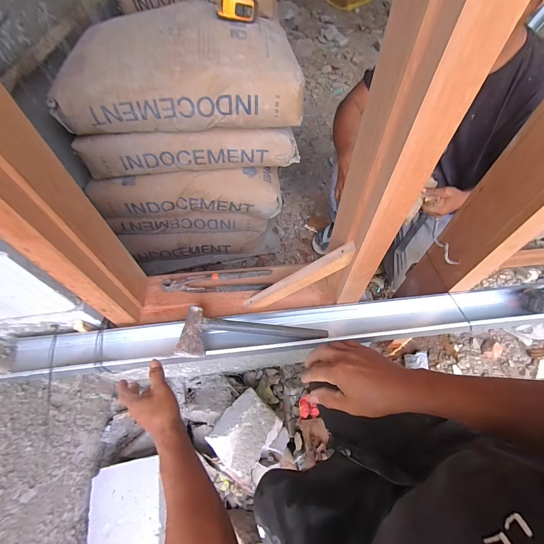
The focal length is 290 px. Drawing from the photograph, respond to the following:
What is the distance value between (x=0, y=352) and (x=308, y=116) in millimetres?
1787

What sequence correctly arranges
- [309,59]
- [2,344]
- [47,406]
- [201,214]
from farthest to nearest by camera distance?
[309,59] → [201,214] → [47,406] → [2,344]

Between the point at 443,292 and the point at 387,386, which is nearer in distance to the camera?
the point at 387,386

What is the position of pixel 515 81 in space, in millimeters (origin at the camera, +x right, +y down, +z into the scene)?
(583, -457, 701)

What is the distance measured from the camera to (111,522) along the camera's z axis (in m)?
0.742

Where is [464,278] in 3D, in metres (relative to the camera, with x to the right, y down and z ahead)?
(0.361, 0.011, 0.547)

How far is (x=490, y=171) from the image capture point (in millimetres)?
457

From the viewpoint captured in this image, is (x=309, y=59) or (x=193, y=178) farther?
(x=309, y=59)

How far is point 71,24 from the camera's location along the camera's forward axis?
806 mm

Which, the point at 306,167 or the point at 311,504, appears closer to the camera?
the point at 311,504

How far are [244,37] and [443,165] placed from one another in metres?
0.681

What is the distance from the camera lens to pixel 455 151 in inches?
34.43

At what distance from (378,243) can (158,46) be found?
2.149 ft

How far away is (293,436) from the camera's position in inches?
37.43

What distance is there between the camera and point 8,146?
29.4 centimetres

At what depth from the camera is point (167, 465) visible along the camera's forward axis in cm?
38.6

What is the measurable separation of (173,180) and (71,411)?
2.221 ft

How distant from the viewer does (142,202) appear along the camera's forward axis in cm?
85.8

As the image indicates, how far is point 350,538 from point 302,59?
2.618m

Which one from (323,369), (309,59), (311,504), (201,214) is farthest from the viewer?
(309,59)

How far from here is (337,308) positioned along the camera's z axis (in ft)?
2.044

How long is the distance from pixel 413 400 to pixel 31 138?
0.504m

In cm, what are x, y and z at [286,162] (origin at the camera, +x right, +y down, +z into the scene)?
(4.1, -30.8, 82.4)
